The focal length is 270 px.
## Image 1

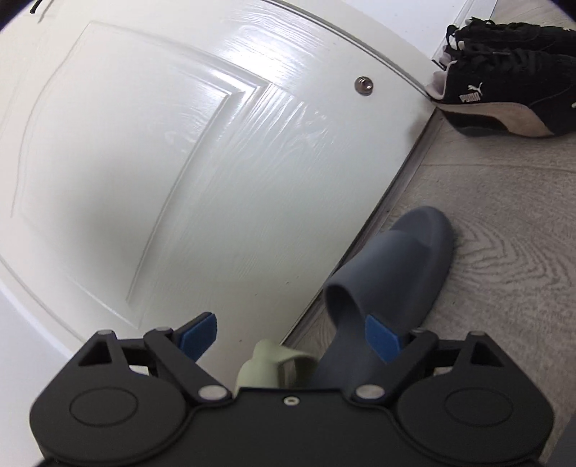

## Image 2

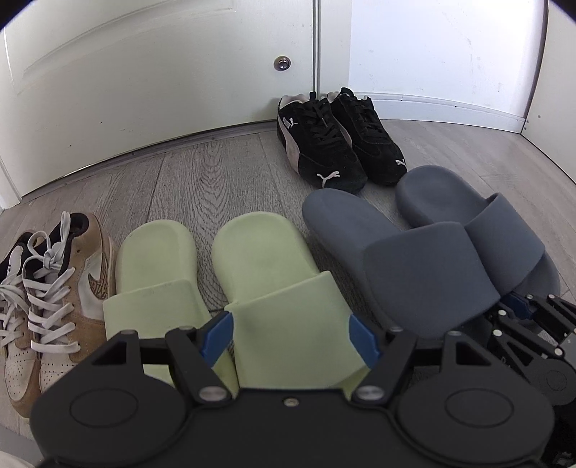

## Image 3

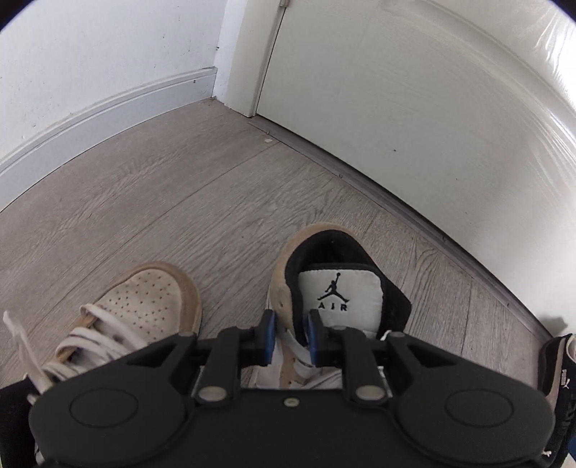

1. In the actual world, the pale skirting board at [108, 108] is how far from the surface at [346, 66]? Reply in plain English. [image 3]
Looks like 34.2cm.
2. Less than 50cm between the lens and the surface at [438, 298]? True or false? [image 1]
True.
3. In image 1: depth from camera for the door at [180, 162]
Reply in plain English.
Approximately 35.9cm.
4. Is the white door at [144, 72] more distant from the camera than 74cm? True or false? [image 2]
False.
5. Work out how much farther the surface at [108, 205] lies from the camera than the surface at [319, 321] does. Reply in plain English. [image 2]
By about 19.7cm.
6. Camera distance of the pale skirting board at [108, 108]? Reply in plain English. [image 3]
Depth: 27.7cm.
